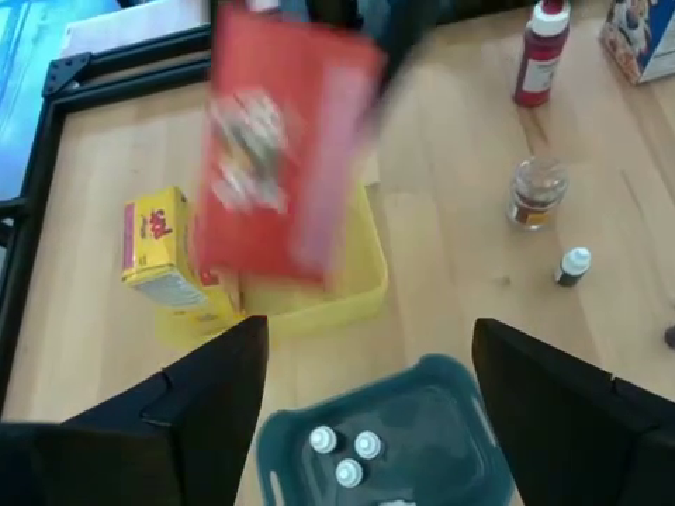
Is the surface at (203, 101) further back in the scene than the surface at (336, 436)? Yes or no? Answer: yes
Need the closer of the surface at (546, 125) and the surface at (213, 375) to the camera. Answer: the surface at (213, 375)
Tell me which of the surface at (484, 66) and the surface at (639, 128) is more distant from the lens. Answer: the surface at (484, 66)
What's the spatial distance between the surface at (639, 128) and the surface at (484, 66) in cm? Round it. Say it as you would aloud. Answer: sixteen centimetres
i need the depth for the surface at (481, 107)
Use cm. Round it. Say it as you would aloud. Answer: forty-six centimetres
